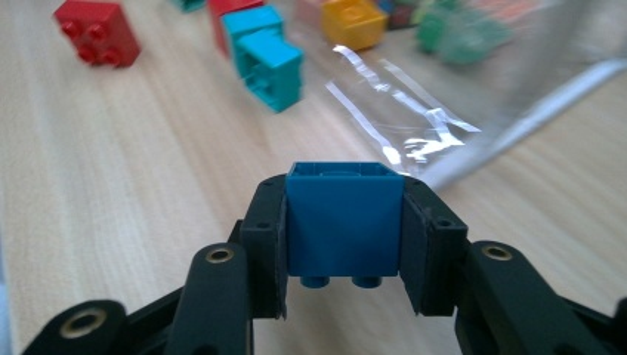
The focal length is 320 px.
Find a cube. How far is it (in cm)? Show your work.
Location: (354, 18)
Opposite edges: (321, 25), (385, 25)
Apparent span = 385 − 321 = 64 px
Real span ≈ 4.2 cm
Depth = focal length × real span ÷ apparent span = 320 × 4.2 ÷ 64 = 21.0 cm
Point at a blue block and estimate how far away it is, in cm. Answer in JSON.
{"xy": [345, 195], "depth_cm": 8.2}
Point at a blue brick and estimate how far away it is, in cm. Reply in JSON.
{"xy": [243, 22], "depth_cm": 18.0}
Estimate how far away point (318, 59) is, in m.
0.214
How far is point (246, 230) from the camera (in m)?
0.068
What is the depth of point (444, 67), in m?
0.214
